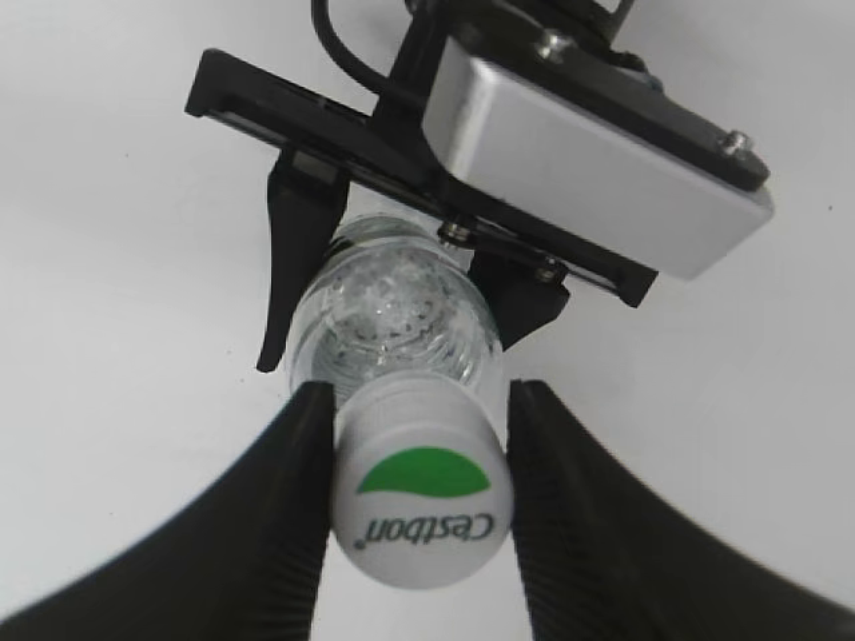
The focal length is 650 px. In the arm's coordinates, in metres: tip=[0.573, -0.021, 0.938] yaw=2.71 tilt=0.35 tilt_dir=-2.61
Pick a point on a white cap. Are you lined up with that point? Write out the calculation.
White cap: at (422, 501)
Spot straight below the gripper: (424, 433)
Offset right in the image: about -0.005 m
Offset up in the image: about -0.003 m
Image right, in the arm's axes = (cos(yaw), sin(yaw)) = (cos(2.71), sin(2.71)) = (-0.908, 0.418)
Image up, in the arm's axes = (-sin(yaw), cos(yaw)) = (-0.418, -0.908)
Move = offset right * image right + offset up * image up = -0.005 * (-0.908, 0.418) + (-0.003) * (-0.418, -0.908) = (0.006, 0.001) m
Target = tip + move = (0.573, -0.021) + (0.006, 0.001) = (0.579, -0.020) m
Length of the move = sqrt(0.006^2 + 0.001^2) = 0.006 m
Lined up (within 0.02 m)? 0.006 < 0.02, so yes
